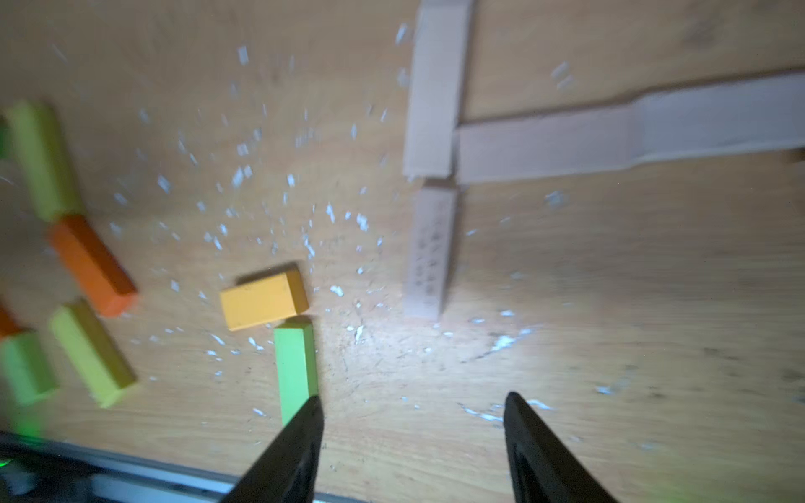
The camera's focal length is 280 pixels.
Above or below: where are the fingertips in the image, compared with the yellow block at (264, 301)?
below

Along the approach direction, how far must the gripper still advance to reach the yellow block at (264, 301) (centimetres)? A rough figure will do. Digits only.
10

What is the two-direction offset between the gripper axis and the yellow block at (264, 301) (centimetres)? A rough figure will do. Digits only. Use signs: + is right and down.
-10, 3

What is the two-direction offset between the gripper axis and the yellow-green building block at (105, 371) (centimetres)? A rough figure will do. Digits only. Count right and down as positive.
-26, 11

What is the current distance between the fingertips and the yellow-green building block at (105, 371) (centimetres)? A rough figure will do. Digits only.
30

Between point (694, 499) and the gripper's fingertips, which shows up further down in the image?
point (694, 499)

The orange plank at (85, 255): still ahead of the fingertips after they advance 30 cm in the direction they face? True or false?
false

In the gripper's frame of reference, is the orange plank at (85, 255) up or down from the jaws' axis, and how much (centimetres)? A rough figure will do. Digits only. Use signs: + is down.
2

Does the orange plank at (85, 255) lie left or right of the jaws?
left

